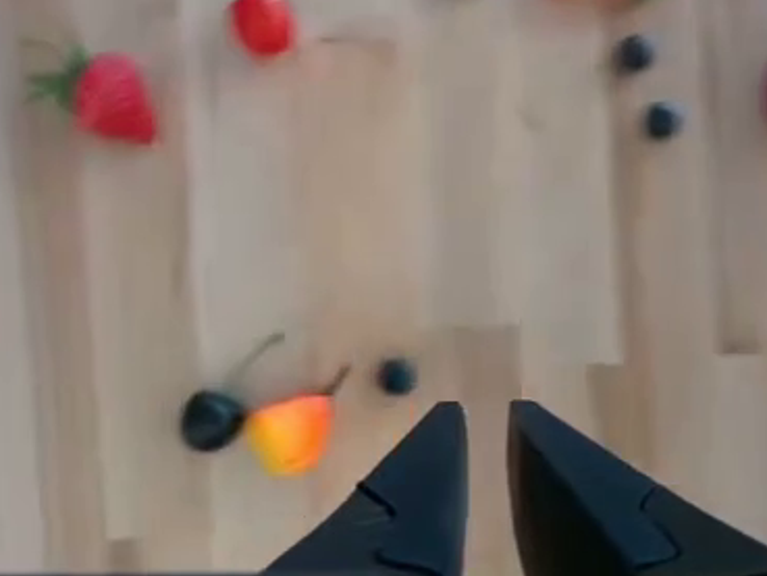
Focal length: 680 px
Query: Measure the width of the dark berry @ (213, 421) from the image.
Result: About 0.9 inches
Query: How much distance lies between the orange fruit @ (287, 435) and the dark berry @ (213, 421), point to point?
Result: About 1.2 inches
Query: How much distance separates the camera from the dark berry @ (213, 421)?
Result: About 10.4 inches
